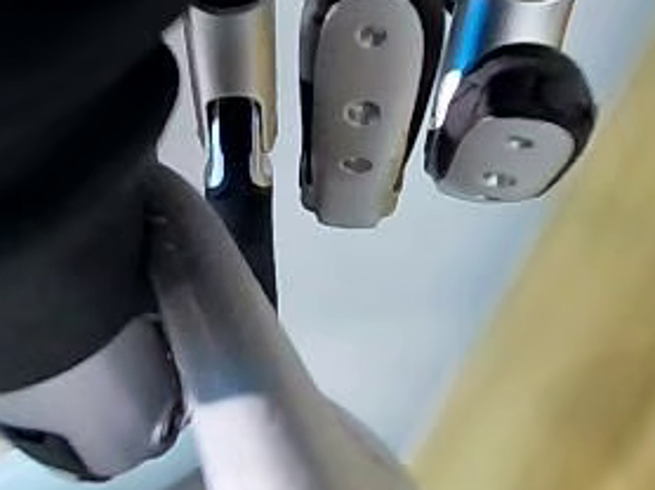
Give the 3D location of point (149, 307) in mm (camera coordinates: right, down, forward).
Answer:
(-21, 7, 85)

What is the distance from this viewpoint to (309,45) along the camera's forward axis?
97 mm

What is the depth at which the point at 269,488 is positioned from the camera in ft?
0.217

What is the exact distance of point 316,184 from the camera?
12.4 centimetres

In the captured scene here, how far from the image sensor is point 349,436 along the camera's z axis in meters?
0.078

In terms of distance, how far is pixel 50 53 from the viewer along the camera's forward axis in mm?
50

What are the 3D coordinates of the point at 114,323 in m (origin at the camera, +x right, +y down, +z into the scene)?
(-0.024, 0.009, 0.081)

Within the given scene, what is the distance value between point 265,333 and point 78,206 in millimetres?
26

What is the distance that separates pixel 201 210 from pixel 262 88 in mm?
39

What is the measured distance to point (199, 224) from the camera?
0.295 ft

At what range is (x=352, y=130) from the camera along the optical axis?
0.360 ft

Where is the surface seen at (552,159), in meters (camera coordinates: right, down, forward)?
(0.036, -0.014, 0.114)

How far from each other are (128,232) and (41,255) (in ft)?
0.050

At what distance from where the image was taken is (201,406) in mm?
73

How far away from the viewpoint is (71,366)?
78 mm
